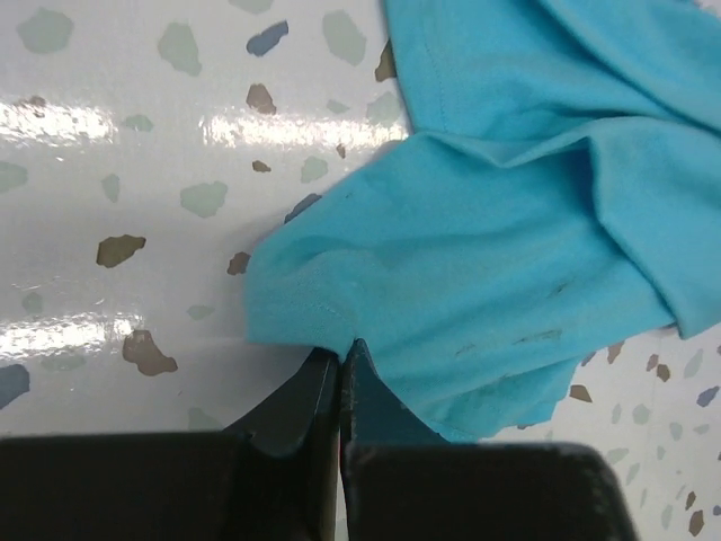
pixel (x=446, y=189) camera range	172 mm
lens-to-pixel (x=11, y=310) distance	129 mm
range pixel (x=617, y=425) to pixel (x=489, y=192)	157 mm
